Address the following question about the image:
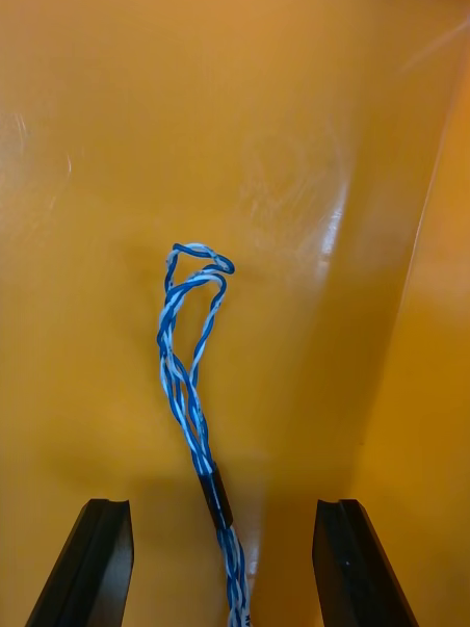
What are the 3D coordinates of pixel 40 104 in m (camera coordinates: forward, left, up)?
(0.096, 0.047, 0.050)

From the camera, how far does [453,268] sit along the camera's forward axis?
12.0cm

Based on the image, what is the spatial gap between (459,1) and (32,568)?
0.639ft

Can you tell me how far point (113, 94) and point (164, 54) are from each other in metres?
0.016

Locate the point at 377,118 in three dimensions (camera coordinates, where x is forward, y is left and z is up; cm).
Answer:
(11.2, -3.9, 5.3)

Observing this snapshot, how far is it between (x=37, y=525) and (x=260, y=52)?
14.0 cm

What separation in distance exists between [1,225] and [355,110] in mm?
96

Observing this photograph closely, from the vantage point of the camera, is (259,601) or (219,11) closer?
(219,11)

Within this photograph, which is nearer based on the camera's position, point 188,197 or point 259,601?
point 188,197

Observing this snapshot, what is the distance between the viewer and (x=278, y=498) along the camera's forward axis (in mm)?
124

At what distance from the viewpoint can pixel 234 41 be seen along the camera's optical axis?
0.335 ft

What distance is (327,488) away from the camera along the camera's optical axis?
127 mm

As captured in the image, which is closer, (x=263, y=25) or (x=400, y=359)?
(x=263, y=25)

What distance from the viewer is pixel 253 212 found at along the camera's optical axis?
110mm

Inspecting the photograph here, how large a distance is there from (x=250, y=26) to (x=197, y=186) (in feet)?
0.138

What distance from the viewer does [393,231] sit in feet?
0.387

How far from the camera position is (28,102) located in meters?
0.096

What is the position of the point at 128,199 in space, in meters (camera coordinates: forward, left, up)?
(0.103, 0.027, 0.029)

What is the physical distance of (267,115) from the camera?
4.19 inches

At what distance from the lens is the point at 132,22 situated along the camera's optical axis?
0.319 feet

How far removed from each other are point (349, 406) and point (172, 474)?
0.183 feet
